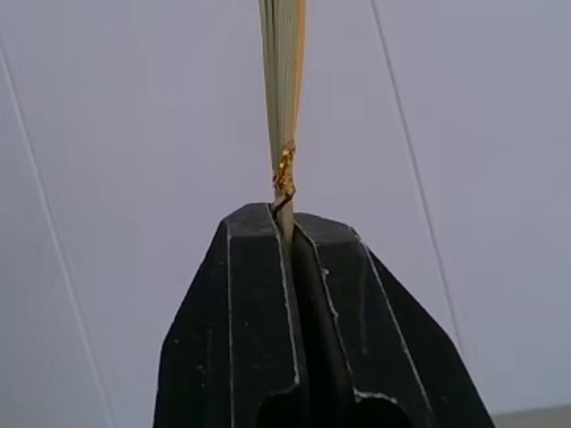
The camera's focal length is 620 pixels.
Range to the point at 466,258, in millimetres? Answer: 606 mm
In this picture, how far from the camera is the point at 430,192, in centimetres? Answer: 59.9 cm
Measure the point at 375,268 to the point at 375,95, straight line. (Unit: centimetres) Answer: 53.1 cm
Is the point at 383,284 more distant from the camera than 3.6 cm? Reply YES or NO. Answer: YES
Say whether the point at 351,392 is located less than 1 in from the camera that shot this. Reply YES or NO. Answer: NO
